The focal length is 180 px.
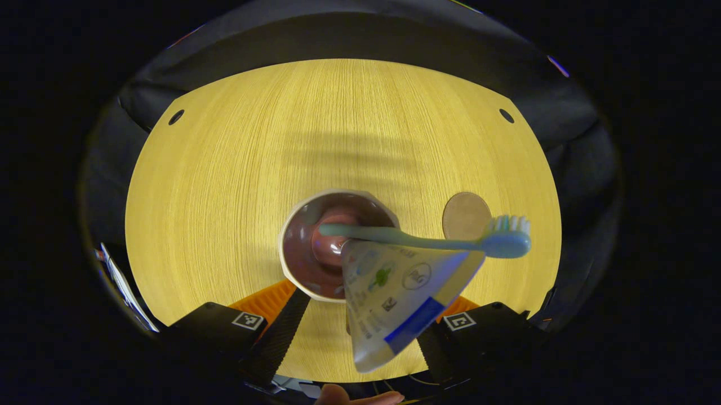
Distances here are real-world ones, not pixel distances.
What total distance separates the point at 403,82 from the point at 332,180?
1.005 feet

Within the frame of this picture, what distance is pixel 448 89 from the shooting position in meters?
0.32

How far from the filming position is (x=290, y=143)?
0.806ft

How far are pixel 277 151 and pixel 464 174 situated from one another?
306mm

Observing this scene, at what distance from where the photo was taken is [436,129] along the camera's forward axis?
27.8 centimetres

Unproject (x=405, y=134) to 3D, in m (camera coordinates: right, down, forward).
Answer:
(0.078, -0.134, 0.270)

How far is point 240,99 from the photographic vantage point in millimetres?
254

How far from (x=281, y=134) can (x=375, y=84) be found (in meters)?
0.23

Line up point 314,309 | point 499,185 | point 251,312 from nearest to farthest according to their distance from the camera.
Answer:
point 251,312 < point 314,309 < point 499,185

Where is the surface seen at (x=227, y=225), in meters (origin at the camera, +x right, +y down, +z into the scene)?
(-0.191, 0.033, 0.212)

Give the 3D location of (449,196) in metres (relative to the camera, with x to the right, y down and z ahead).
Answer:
(0.144, -0.018, 0.259)

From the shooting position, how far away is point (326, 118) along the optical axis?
259mm

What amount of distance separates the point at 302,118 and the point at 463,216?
318 mm

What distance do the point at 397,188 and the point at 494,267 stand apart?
0.869 ft

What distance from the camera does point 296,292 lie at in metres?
0.11

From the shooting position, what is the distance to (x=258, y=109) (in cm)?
25.3

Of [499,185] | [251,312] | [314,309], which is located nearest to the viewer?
[251,312]

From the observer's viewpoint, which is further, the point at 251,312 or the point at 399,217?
the point at 399,217

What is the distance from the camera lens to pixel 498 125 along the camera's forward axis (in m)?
0.31

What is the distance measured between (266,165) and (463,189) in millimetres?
314

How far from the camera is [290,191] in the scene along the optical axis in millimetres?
233

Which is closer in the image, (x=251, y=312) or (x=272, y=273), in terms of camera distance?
(x=251, y=312)
